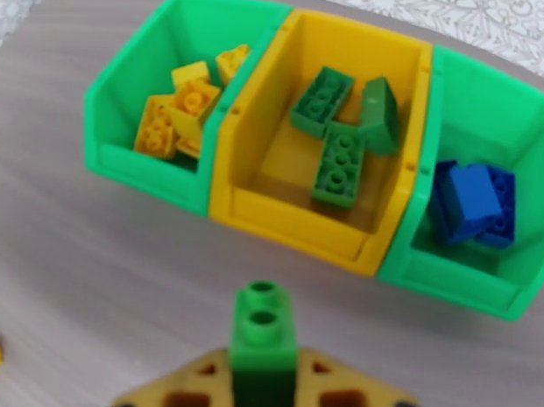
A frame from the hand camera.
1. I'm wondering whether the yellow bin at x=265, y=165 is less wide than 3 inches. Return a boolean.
false
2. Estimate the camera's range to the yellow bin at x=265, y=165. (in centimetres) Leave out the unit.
29.9
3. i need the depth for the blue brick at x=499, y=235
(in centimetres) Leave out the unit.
24.4
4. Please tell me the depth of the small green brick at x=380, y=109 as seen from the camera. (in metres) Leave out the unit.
0.269
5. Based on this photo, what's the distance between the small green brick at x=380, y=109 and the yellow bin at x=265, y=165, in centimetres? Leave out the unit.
10.2
